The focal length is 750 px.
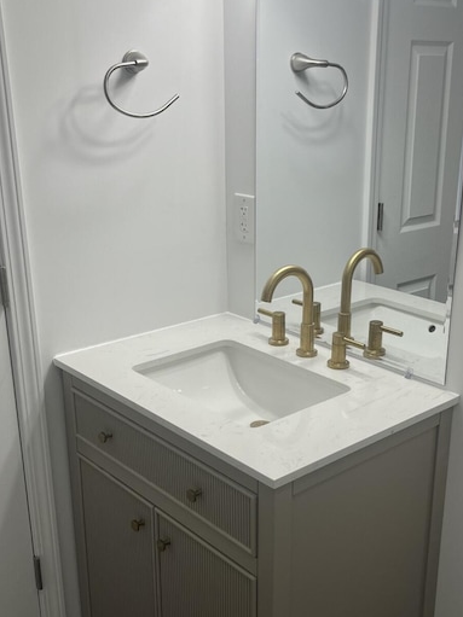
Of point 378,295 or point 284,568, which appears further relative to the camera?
point 378,295

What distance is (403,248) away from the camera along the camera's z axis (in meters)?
1.67

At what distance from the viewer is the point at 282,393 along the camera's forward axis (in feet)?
6.02

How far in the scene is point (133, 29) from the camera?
1.80 meters

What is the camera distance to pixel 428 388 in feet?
5.36

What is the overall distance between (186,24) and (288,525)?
1.24m

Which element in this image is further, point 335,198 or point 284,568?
point 335,198

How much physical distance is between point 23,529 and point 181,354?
0.59 meters

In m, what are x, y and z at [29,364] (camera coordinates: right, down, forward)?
(-0.48, 0.13, 1.79)

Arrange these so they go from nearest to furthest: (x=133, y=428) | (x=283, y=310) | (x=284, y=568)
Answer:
(x=284, y=568) < (x=133, y=428) < (x=283, y=310)

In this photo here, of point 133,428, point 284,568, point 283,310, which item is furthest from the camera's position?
point 283,310

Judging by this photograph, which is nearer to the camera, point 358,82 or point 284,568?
point 284,568

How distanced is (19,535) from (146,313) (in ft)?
2.11

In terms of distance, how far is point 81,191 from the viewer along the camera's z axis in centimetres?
180

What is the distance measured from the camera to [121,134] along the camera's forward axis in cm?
183

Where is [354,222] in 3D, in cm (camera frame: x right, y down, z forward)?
(29, -20, 179)

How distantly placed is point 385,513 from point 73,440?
797 millimetres

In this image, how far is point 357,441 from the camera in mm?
1406

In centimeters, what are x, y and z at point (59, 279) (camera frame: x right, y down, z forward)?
(-41, -7, 181)

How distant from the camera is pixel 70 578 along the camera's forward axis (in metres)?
2.00

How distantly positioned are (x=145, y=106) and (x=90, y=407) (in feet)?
2.44

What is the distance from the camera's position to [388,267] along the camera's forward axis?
5.65 feet

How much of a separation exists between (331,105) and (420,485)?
2.97 feet
